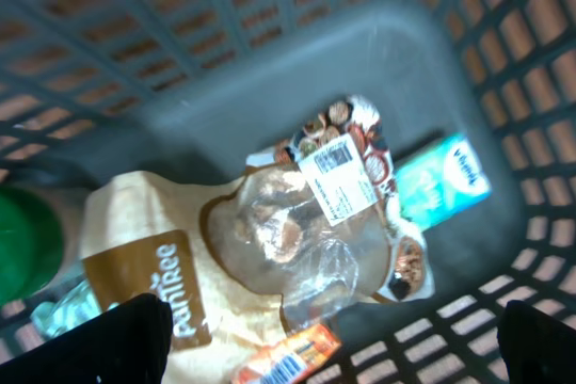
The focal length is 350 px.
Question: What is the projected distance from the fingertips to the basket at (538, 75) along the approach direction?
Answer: 5.7 inches

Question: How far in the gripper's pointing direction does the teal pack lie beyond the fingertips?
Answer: 6.2 inches

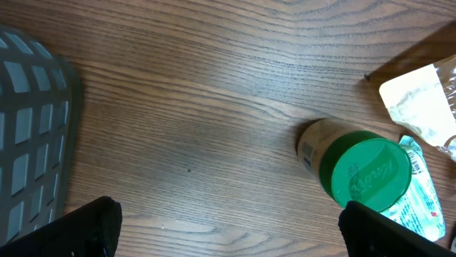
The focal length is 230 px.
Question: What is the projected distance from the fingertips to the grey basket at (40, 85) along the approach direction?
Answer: 3.3 inches

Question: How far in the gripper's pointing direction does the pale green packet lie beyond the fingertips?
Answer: 4.5 inches

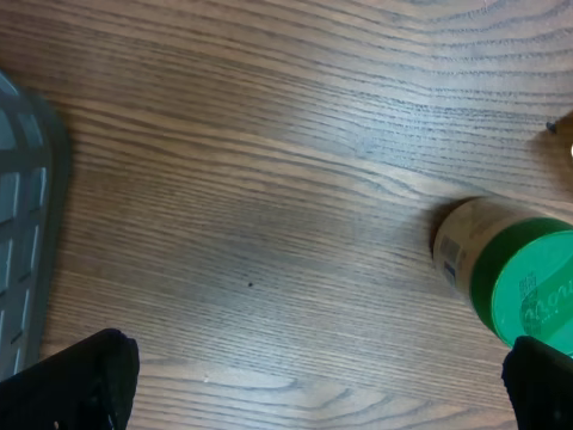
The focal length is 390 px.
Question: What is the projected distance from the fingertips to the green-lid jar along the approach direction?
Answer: 3.0 inches

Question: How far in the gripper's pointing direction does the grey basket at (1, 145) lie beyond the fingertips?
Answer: 3.3 inches

